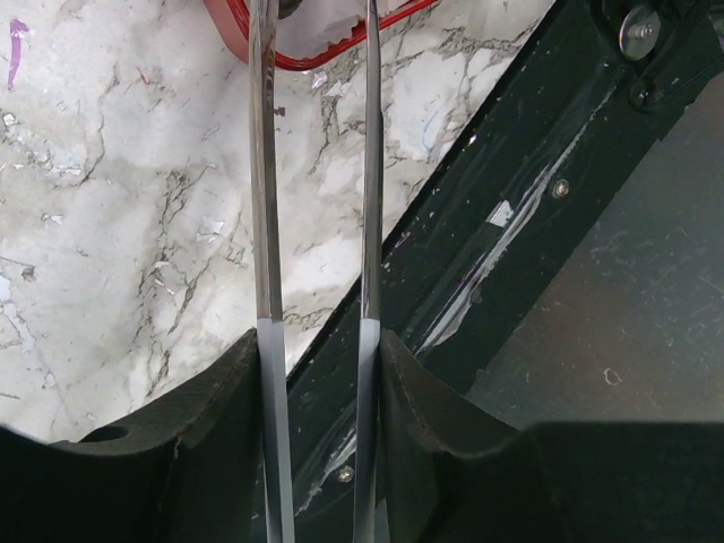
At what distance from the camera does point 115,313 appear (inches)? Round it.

9

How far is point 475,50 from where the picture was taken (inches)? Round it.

10

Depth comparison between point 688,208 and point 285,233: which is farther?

point 688,208

